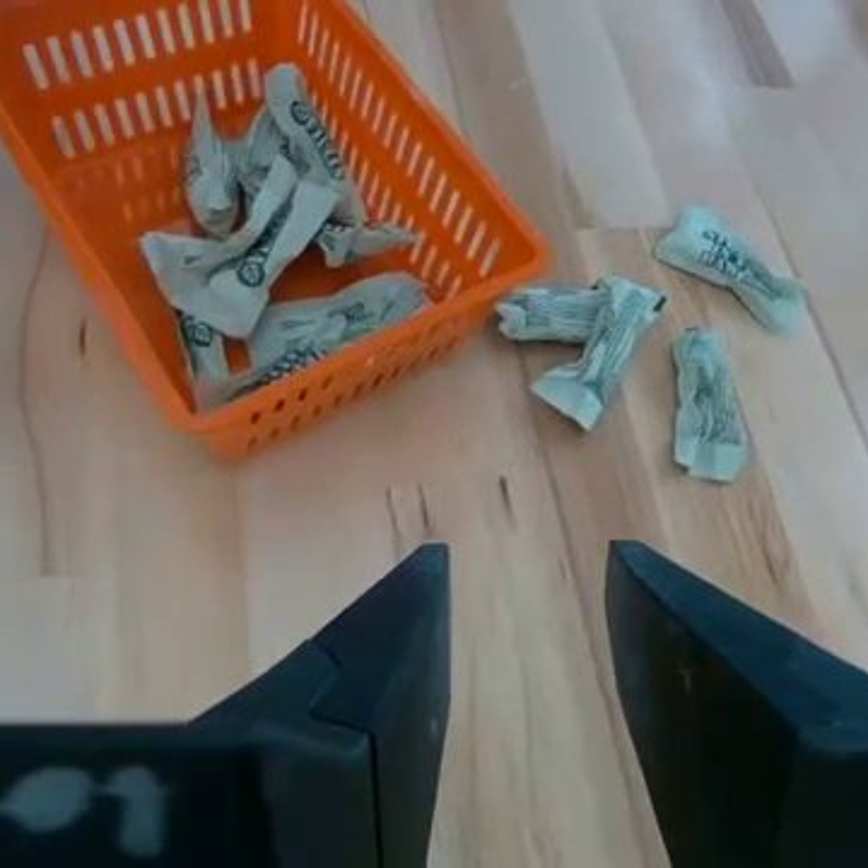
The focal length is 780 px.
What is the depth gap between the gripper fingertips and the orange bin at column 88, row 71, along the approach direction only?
Still 18 cm.
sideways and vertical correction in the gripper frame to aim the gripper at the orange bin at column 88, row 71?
It's 13 cm to the left and 8 cm up.
